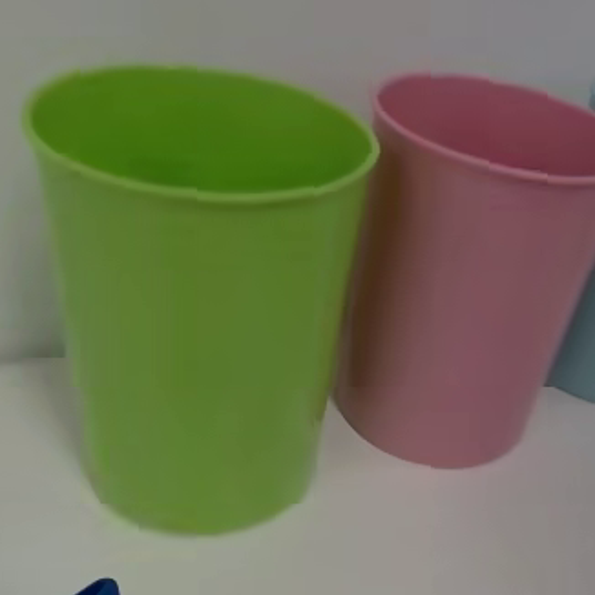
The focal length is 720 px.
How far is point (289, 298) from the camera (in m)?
0.342
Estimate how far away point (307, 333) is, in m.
0.366
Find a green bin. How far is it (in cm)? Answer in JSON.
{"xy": [203, 292], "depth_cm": 31.9}
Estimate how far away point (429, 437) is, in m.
0.490
